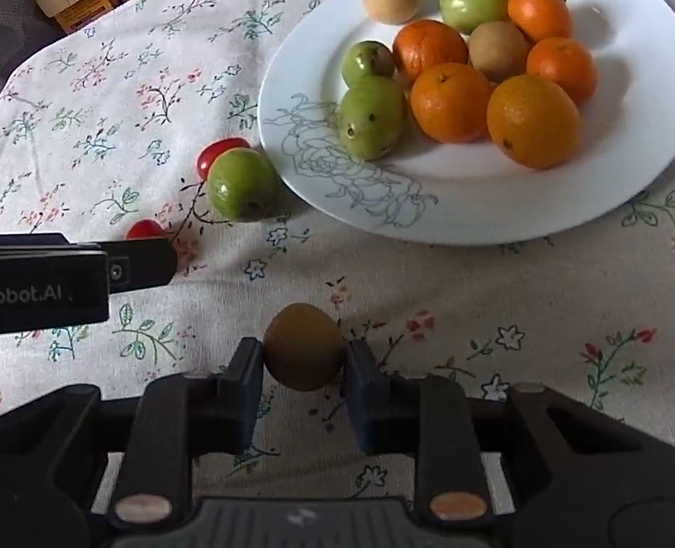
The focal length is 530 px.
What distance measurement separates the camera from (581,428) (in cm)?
7.9

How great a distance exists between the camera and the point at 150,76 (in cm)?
32.9

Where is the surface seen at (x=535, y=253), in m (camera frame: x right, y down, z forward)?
(0.069, -0.006, 0.179)

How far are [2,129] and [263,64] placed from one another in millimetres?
244

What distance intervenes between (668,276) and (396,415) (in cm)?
12.0

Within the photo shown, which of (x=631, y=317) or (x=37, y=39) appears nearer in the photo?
(x=631, y=317)

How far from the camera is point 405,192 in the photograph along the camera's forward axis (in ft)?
0.647

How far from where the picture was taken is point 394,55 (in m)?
0.220

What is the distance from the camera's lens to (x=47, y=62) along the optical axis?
396mm

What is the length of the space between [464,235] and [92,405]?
0.427 ft

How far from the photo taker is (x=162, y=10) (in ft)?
1.215

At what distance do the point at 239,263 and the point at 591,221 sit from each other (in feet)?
0.457

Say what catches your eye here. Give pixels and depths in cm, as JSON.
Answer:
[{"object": "brown fruit", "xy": [304, 347], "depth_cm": 14.2}]

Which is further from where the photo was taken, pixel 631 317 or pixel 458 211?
pixel 458 211

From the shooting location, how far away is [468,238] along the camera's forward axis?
175mm

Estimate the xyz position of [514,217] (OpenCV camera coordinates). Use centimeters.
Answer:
(6.1, -1.9, 17.6)

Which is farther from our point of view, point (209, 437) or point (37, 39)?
point (37, 39)

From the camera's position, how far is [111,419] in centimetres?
8.7
